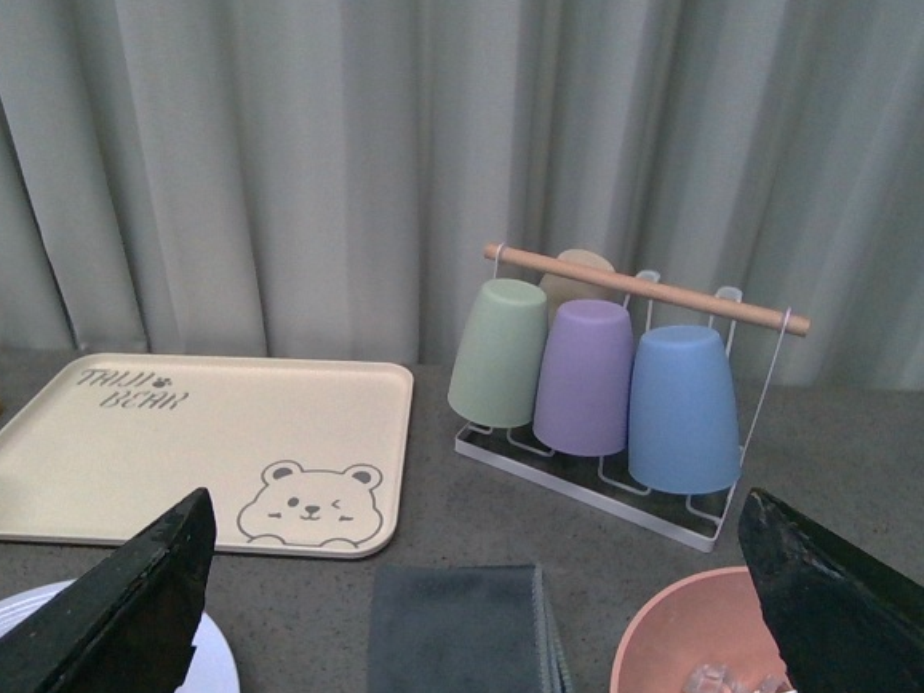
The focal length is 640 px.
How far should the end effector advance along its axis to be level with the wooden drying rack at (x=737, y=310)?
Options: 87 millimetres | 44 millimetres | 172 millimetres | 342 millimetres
342 millimetres
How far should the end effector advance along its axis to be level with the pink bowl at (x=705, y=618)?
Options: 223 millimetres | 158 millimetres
158 millimetres
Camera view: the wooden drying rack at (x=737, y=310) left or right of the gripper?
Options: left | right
right
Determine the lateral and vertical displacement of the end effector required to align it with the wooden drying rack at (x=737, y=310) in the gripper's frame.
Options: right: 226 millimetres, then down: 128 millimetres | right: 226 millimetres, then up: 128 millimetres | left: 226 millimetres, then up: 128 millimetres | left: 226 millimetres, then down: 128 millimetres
right: 226 millimetres, then down: 128 millimetres
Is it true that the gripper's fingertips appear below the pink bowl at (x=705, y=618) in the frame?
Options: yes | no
no
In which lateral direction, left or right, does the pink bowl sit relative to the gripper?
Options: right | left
right
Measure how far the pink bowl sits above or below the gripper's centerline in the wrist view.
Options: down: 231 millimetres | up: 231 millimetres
down: 231 millimetres
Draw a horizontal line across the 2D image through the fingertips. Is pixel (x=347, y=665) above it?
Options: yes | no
no
